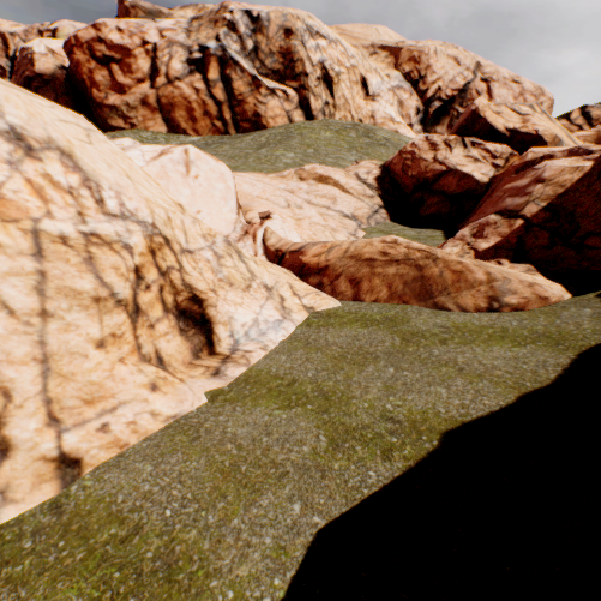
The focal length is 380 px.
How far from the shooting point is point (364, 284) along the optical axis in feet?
32.5

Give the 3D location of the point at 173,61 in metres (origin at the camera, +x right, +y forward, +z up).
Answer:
(-13.19, 40.27, 24.98)

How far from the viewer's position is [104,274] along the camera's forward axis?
571 cm

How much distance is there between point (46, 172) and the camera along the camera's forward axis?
5698mm

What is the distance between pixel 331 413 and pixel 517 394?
274cm

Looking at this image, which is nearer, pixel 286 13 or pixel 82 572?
pixel 82 572

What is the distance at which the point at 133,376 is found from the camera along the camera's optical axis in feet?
19.7

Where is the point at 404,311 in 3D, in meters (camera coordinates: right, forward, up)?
(2.46, 8.85, -0.25)

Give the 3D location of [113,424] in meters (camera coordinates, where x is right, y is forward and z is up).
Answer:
(-2.61, 5.65, -1.73)

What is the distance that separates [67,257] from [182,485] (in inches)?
132

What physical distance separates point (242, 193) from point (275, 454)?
496 inches

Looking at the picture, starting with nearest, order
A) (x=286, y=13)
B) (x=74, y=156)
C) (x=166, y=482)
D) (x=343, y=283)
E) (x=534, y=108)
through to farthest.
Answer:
(x=166, y=482)
(x=74, y=156)
(x=343, y=283)
(x=534, y=108)
(x=286, y=13)

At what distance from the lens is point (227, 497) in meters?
4.54

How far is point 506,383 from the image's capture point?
575 centimetres

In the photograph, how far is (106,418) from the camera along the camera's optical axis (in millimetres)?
5620

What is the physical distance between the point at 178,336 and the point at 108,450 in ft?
7.43

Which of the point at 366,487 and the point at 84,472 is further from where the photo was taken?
the point at 84,472

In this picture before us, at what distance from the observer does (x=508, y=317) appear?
781cm

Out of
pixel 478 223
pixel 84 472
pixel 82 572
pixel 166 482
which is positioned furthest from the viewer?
pixel 478 223

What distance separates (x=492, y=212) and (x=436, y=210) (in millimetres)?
5387

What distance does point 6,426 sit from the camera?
4.91m

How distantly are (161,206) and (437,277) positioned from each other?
6256mm

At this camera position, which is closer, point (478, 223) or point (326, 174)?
point (478, 223)
